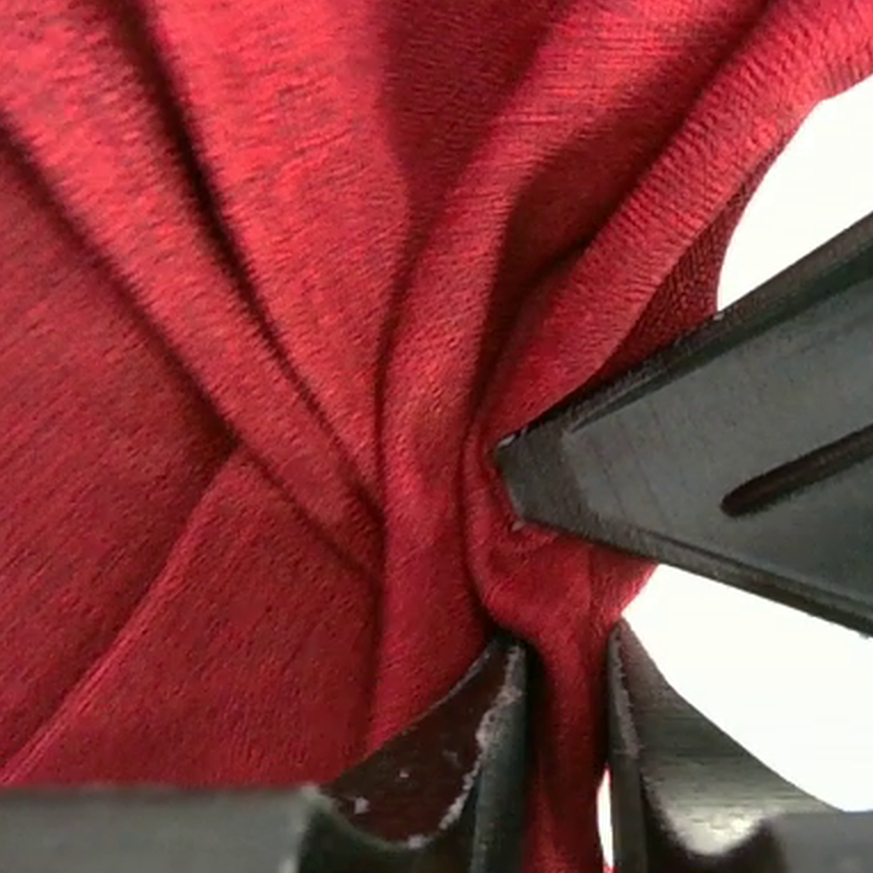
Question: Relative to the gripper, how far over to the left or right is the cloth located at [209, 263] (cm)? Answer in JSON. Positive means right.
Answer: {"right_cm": -3.7}

